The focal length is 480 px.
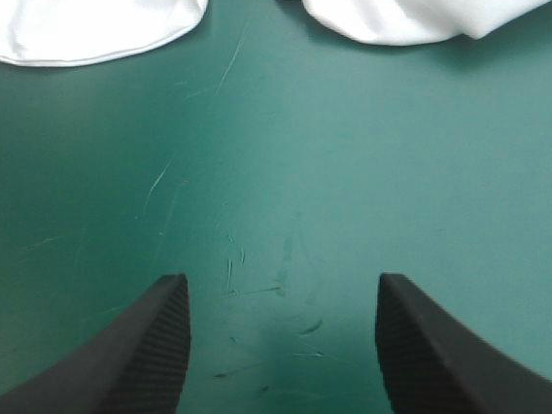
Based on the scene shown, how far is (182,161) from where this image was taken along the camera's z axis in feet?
0.790

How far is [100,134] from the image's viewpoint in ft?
0.820

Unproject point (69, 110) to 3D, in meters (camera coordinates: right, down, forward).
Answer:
(-0.111, -0.052, 0.256)

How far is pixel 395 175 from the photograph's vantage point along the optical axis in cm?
22.7

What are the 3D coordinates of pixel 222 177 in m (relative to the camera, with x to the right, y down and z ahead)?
(-0.027, -0.015, 0.236)

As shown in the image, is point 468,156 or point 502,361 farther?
point 468,156

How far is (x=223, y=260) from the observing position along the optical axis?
8.85 inches

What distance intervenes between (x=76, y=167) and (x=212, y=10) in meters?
0.113

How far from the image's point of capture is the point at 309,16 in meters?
0.257

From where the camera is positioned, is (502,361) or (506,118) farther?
(506,118)

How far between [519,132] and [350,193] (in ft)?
0.276

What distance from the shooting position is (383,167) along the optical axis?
229 mm

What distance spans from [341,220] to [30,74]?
0.621 feet

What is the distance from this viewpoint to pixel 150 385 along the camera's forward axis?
0.093 metres

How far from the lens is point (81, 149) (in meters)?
0.249

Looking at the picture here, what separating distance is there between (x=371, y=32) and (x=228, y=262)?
13.8cm

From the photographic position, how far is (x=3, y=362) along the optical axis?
0.222 m

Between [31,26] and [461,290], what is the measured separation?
0.265 meters

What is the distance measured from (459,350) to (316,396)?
0.437 ft

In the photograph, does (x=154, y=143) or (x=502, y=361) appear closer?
(x=502, y=361)

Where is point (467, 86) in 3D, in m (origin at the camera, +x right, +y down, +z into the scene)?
(0.095, -0.060, 0.236)
